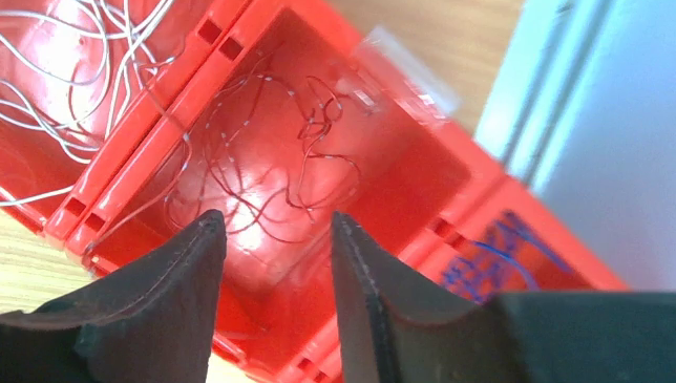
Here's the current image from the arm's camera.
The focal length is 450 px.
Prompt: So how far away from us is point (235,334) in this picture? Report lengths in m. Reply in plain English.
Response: From the viewpoint of this photo, point (235,334) is 0.248 m away.

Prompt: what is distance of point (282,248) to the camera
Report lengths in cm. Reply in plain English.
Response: Point (282,248) is at a depth of 27.3 cm.

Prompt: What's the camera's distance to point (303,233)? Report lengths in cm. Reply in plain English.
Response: Along the camera's viewing axis, point (303,233) is 27.1 cm out.

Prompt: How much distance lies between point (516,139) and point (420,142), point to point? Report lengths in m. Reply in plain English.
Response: The actual distance between point (516,139) and point (420,142) is close to 0.080 m.

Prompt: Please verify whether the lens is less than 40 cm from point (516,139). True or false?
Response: true

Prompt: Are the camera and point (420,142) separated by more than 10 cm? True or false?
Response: true

